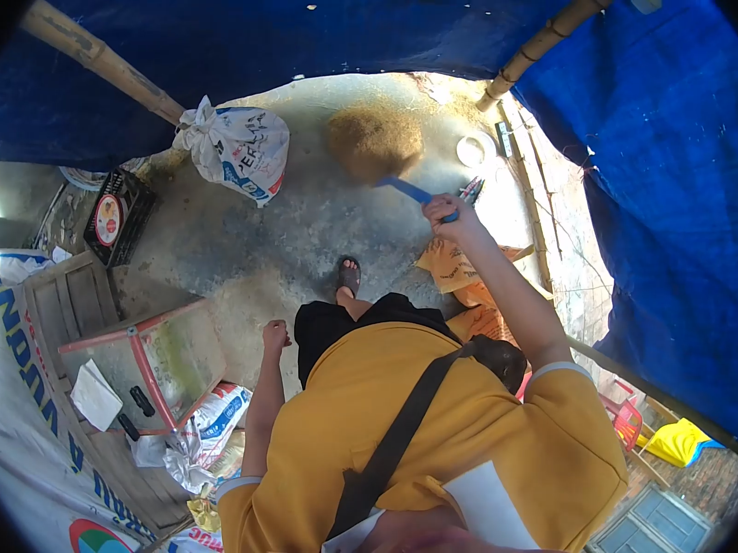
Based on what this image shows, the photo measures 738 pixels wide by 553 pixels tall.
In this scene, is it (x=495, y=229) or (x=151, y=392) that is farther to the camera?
(x=495, y=229)

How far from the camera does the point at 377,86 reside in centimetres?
118.8

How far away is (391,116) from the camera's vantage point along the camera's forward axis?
1184mm

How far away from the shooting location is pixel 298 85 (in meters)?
1.122

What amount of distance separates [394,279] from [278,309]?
21.81 inches

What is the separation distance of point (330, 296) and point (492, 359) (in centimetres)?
93.5

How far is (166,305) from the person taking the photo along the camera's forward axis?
122.7 cm

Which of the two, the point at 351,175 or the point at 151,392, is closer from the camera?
the point at 151,392

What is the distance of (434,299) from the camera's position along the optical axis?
1.382m

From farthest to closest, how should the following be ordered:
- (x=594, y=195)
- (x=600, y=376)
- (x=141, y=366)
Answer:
(x=600, y=376)
(x=594, y=195)
(x=141, y=366)

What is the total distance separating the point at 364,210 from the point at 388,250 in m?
0.212

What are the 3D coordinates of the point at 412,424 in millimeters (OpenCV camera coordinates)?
(36, 125, 214)

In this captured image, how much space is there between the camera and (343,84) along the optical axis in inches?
45.40

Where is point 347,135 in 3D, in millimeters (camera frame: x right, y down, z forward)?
(-97, -621, 1142)

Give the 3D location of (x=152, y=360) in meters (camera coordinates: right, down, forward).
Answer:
(-0.830, 0.321, 0.817)

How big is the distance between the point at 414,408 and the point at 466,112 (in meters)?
1.496

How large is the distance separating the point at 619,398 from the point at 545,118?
2788 mm

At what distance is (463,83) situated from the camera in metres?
1.211

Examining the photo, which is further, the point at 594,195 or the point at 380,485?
the point at 594,195

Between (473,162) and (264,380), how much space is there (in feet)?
4.450

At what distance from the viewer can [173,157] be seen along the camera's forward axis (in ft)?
3.699

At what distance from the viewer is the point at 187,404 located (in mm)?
854

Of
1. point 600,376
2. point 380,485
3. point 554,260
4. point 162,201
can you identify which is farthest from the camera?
point 600,376
